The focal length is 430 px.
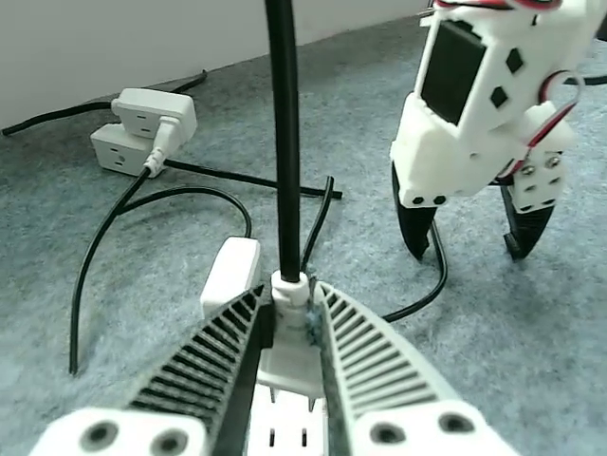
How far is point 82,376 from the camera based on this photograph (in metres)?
0.198

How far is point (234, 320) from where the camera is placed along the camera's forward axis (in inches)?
4.32

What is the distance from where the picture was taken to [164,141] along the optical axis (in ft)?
0.916

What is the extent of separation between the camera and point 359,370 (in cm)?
9.0

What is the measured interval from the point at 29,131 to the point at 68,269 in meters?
0.190

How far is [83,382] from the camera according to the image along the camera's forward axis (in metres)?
0.196

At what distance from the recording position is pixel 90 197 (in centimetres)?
30.4

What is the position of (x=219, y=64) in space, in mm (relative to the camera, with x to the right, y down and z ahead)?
(-93, -179, 472)

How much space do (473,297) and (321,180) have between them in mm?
133

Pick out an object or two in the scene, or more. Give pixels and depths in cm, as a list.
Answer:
- smooth white plastic plug [289, 365]: 12.9 cm

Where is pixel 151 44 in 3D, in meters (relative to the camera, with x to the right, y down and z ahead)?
(-0.149, -0.179, 0.420)

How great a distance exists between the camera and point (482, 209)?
28.2 centimetres

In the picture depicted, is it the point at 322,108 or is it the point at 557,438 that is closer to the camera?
the point at 557,438

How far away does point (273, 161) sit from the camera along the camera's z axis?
33.3 cm

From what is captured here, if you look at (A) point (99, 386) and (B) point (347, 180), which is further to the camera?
(B) point (347, 180)

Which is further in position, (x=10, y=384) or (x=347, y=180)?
(x=347, y=180)

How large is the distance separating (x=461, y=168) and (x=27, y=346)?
0.730 feet

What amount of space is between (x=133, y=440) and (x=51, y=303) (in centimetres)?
19.7
